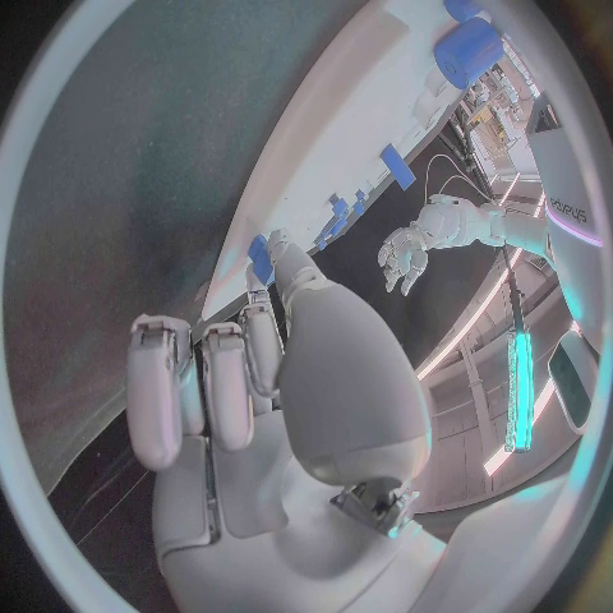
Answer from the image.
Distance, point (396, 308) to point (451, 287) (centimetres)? 52.0 centimetres.
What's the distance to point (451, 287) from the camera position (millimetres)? 1028 millimetres.
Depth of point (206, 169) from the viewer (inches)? 1.9 inches.
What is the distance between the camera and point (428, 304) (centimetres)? 107.0 centimetres.
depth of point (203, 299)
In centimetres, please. 13.7 centimetres.
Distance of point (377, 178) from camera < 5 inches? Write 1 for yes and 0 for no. 0
